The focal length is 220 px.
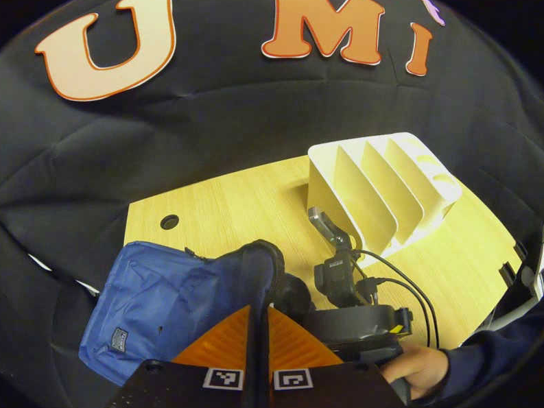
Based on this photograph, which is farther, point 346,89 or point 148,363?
point 346,89

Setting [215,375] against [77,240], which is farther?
[77,240]

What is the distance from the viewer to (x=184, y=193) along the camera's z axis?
660 millimetres

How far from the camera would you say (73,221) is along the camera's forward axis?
1.521 feet

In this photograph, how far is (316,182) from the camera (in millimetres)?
467

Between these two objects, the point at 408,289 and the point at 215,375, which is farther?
the point at 408,289

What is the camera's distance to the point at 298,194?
63.8 centimetres

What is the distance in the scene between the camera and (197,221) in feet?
1.887

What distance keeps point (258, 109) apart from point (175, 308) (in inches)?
21.11

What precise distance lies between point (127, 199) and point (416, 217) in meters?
0.813

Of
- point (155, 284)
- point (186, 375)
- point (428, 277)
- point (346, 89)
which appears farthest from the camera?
point (346, 89)

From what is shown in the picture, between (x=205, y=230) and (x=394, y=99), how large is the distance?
78.3cm

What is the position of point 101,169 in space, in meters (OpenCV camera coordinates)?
(-0.463, -0.119, 0.463)

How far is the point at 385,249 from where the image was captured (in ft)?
1.401

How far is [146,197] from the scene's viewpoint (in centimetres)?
63.1

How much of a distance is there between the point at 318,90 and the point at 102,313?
753 mm

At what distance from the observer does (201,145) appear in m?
0.556

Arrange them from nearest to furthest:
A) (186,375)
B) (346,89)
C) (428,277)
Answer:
1. (186,375)
2. (428,277)
3. (346,89)

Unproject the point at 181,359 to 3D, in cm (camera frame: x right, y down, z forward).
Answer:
(-3.9, 7.8, 6.8)

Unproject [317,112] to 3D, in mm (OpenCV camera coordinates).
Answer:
(139, -306, 589)

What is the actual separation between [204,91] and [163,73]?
0.363 feet

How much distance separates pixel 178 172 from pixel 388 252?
0.627 m

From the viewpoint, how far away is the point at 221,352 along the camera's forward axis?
0.256 ft
